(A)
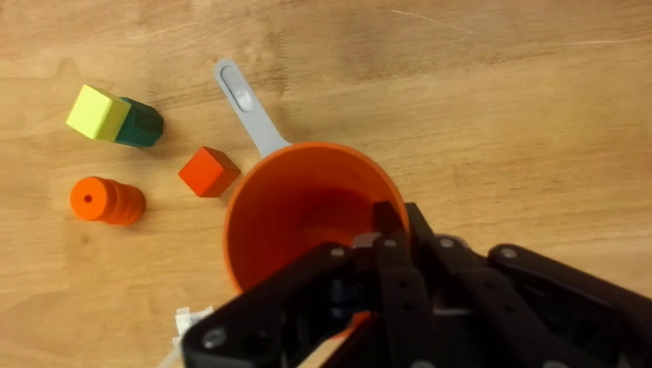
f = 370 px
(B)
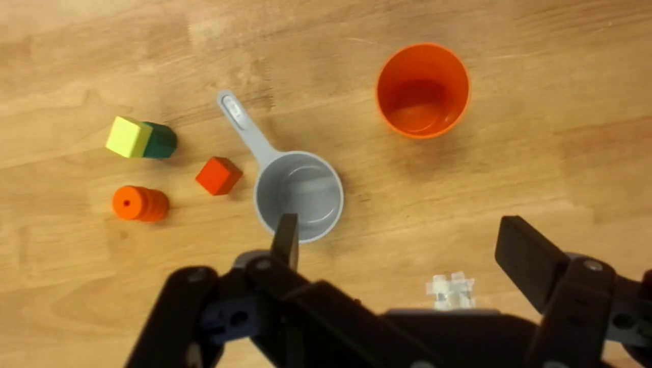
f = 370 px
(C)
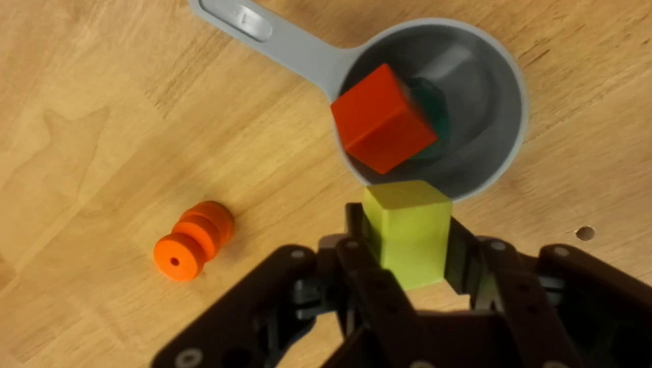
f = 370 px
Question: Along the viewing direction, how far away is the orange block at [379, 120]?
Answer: Approximately 15.5 centimetres

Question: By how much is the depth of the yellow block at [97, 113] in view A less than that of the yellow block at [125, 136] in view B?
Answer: 8.6 centimetres

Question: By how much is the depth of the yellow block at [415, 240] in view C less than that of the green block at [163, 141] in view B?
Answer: 26.3 centimetres

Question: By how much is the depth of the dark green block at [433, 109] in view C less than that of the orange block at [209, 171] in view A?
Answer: 10.0 centimetres

